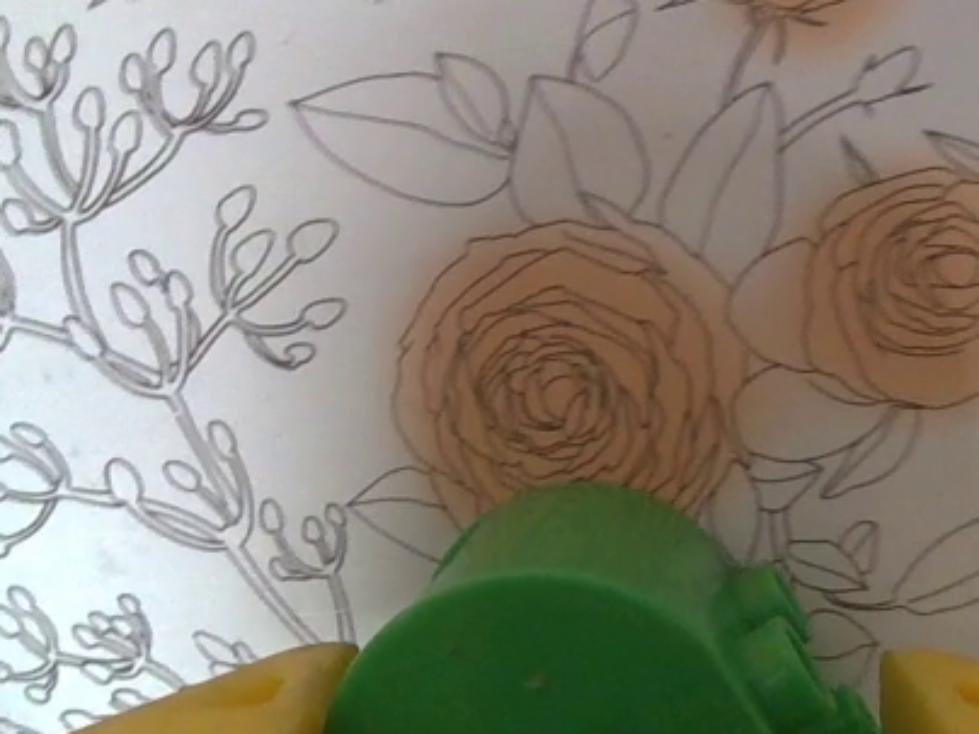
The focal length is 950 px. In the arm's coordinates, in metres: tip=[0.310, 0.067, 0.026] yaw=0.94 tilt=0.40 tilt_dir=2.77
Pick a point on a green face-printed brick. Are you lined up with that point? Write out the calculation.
Green face-printed brick: pixel (570, 684)
Where the gripper would land: (624, 694)
Gap right in the image ≈ -0.002 m
Gap up in the image ≈ 0.010 m
Image right, in the arm's axes = (cos(yaw), sin(yaw)) = (cos(0.94), sin(0.94)) = (0.590, 0.808)
Image up, in the arm's axes = (-sin(yaw), cos(yaw)) = (-0.808, 0.590)
Move = gap right × image right + gap up × image up = -0.002 × (0.590, 0.808) + 0.010 × (-0.808, 0.590) = (-0.009, 0.004) m
Target = tip + move = (0.310, 0.067) + (-0.009, 0.004) = (0.301, 0.071) m
Distance to move = √((-0.009)² + 0.004²) = 0.010 m
Lined up (within 0.02 m)? 0.010 < 0.02, so yes
